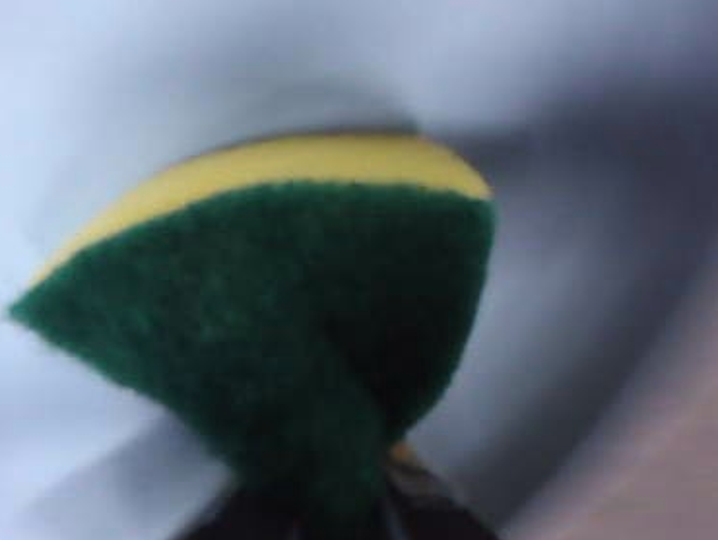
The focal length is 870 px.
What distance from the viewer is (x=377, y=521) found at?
10.3 centimetres

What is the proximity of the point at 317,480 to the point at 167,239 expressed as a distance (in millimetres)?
54

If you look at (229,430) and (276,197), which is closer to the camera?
(229,430)

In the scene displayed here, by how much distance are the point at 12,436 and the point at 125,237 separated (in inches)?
2.55

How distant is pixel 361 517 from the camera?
0.107 metres

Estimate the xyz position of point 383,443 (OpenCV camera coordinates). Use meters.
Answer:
(0.003, 0.024, 0.123)

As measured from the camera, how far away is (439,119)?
0.569 ft

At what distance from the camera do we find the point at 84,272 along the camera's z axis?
0.481ft

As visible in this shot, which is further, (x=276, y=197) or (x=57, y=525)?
(x=57, y=525)

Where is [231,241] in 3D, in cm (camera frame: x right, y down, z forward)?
(-2.1, -0.5, 14.3)

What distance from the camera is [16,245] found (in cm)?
16.8

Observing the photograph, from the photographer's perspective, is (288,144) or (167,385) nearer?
(167,385)

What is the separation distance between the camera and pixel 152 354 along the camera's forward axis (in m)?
0.138

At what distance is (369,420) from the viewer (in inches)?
4.88

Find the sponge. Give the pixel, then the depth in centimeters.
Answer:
[288, 302], 13.8 centimeters

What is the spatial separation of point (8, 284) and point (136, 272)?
0.140 feet

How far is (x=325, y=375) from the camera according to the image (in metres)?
0.129
